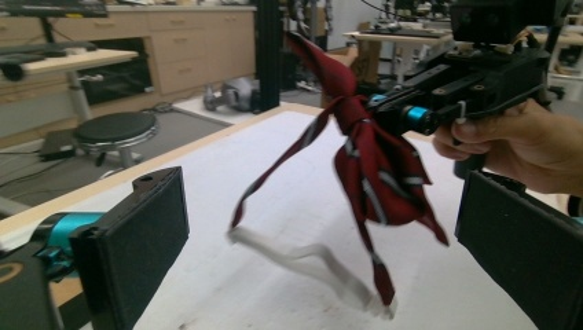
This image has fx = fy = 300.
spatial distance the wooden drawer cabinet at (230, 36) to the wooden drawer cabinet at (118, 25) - 1188 mm
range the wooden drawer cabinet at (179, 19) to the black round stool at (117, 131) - 1985 mm
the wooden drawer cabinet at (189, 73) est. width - 258 mm
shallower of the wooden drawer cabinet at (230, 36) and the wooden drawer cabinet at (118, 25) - the wooden drawer cabinet at (118, 25)
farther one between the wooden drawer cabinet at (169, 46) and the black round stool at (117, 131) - the wooden drawer cabinet
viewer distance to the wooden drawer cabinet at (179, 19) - 2714 mm
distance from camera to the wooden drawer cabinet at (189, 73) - 2967 mm
